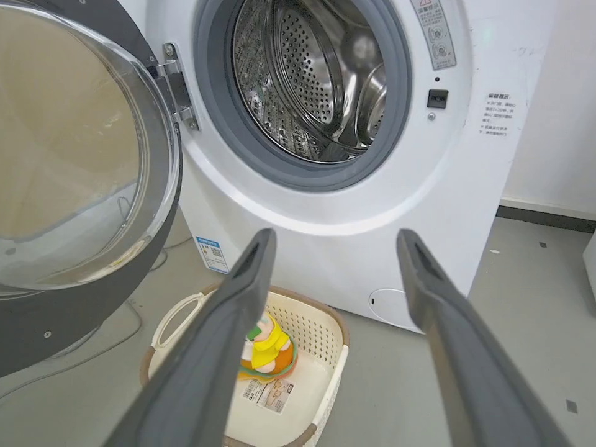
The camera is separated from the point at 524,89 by 11.4 inches.
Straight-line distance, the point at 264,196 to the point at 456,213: 13.4 inches.
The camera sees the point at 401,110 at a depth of 14.9 inches.
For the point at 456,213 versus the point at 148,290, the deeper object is the point at 148,290.
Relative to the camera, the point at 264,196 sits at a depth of 23.3 inches.
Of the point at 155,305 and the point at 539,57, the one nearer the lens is the point at 539,57.
